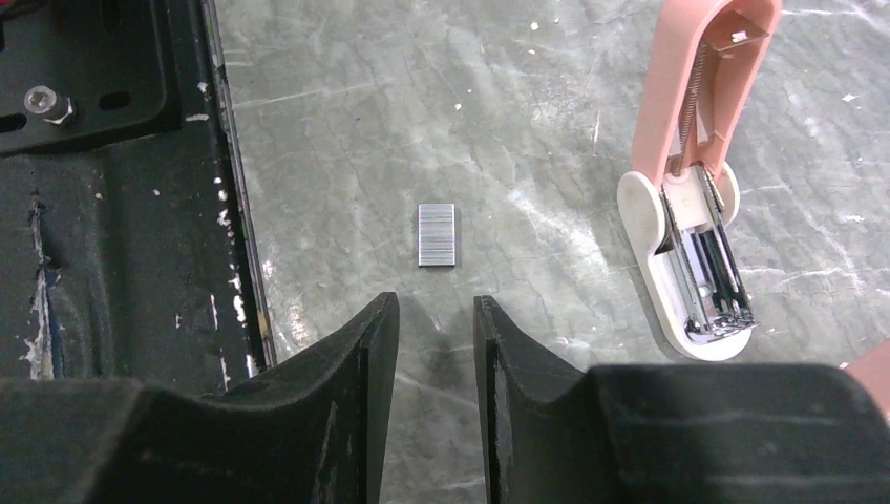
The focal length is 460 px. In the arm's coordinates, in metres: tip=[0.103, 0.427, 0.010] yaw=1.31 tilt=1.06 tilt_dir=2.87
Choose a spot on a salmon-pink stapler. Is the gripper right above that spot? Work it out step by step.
Salmon-pink stapler: at (678, 191)
Spot straight below the gripper: (436, 308)
Error right in the picture ≈ 0.076 m
Error up in the picture ≈ 0.035 m
Picture right, in the arm's axes = (cos(yaw), sin(yaw)) = (cos(1.31), sin(1.31)) = (0.258, 0.966)
Picture up, in the arm's axes = (-sin(yaw), cos(yaw)) = (-0.966, 0.258)
Move = error right · picture right + error up · picture up = 0.076 · (0.258, 0.966) + 0.035 · (-0.966, 0.258) = (-0.014, 0.082) m
Goal = tip + move = (0.103, 0.427) + (-0.014, 0.082) = (0.089, 0.509) m
Length of the move = √((-0.014)² + 0.082²) = 0.083 m
Lined up (within 0.02 m)? 0.083 ≥ 0.02, so no
